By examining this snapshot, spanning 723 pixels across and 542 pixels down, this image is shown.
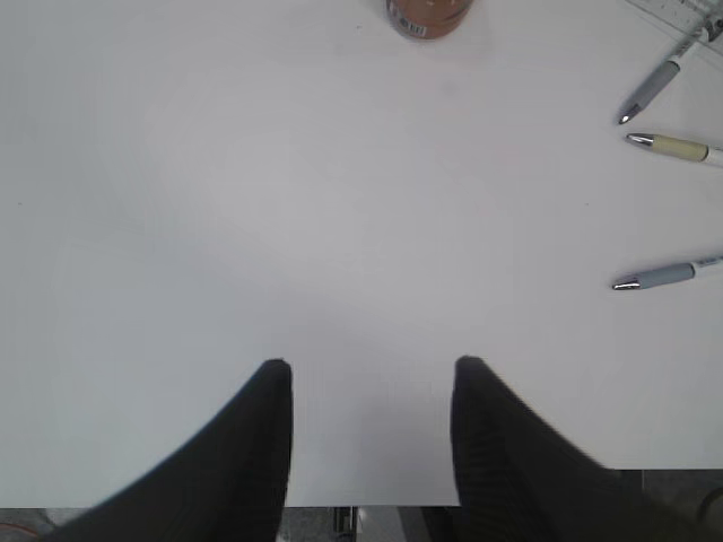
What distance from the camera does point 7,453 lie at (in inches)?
14.56

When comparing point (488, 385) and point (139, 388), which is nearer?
point (488, 385)

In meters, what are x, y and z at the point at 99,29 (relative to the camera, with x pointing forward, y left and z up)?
(0.375, 0.175, 0.150)

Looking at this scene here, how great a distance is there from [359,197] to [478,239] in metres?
0.088

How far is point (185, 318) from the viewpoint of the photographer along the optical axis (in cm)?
37.5

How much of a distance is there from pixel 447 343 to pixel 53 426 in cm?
26.9

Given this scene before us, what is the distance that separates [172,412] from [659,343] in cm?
33.8

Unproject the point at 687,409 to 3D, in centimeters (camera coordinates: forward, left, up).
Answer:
(39.2, -22.8, -10.9)

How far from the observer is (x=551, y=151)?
389 mm

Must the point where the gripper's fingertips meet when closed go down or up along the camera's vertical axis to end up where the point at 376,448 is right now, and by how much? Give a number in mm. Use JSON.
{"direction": "down", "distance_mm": 102}

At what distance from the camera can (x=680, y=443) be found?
39.2cm

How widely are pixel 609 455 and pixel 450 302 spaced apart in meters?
0.154

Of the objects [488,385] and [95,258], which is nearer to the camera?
[488,385]

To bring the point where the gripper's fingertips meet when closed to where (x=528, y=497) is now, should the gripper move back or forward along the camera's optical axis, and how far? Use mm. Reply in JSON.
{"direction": "back", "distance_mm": 49}

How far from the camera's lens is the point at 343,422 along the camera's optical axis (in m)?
0.380

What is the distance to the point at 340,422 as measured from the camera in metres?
0.380

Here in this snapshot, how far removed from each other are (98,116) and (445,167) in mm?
236

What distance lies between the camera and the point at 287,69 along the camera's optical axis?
1.251ft

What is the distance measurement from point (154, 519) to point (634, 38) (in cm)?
43.3

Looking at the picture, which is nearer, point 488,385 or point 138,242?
point 488,385

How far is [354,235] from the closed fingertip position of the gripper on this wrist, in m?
0.265

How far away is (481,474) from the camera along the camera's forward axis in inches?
3.78

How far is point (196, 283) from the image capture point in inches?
14.80

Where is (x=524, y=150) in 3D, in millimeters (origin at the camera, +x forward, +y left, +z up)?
(388, -114, 72)

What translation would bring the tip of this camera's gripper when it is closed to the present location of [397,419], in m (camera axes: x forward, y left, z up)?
(0.261, -0.022, -0.082)
